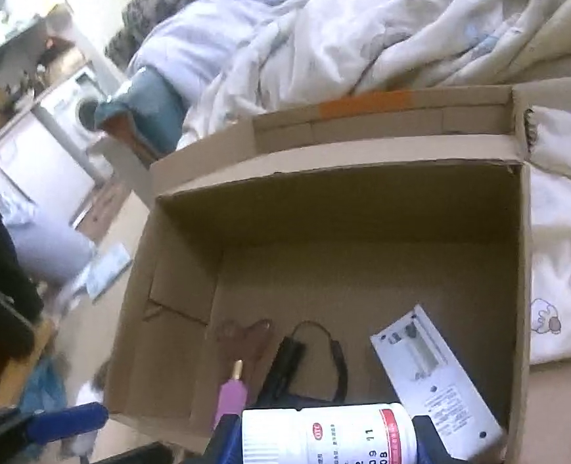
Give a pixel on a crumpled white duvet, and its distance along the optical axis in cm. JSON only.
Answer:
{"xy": [562, 20], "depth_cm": 28.3}

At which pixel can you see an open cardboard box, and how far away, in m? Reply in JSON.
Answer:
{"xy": [332, 210], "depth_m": 0.300}

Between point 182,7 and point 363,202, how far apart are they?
0.974 meters

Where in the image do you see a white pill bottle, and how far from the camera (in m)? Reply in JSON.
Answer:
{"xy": [328, 453], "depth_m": 0.097}

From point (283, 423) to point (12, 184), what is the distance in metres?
2.711

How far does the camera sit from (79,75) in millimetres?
2638

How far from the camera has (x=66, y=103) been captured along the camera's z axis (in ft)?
8.269

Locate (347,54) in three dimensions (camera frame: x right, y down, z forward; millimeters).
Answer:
(62, -199, 415)

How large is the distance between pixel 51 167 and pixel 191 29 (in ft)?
7.524

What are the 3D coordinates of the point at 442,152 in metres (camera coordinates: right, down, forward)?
(0.097, -0.054, 0.240)

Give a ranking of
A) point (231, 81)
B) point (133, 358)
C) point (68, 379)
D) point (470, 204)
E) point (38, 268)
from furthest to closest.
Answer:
1. point (38, 268)
2. point (68, 379)
3. point (231, 81)
4. point (133, 358)
5. point (470, 204)

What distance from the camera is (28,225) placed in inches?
65.76

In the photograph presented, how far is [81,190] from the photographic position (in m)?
2.633

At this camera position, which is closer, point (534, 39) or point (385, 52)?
point (534, 39)

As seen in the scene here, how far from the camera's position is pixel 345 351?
300 millimetres

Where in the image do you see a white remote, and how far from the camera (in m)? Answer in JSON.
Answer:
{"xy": [433, 381], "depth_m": 0.219}

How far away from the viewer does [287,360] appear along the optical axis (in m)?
0.306

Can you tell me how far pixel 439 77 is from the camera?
389 mm

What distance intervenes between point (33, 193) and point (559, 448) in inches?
110.72

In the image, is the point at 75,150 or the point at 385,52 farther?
the point at 75,150

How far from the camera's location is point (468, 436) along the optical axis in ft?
0.587
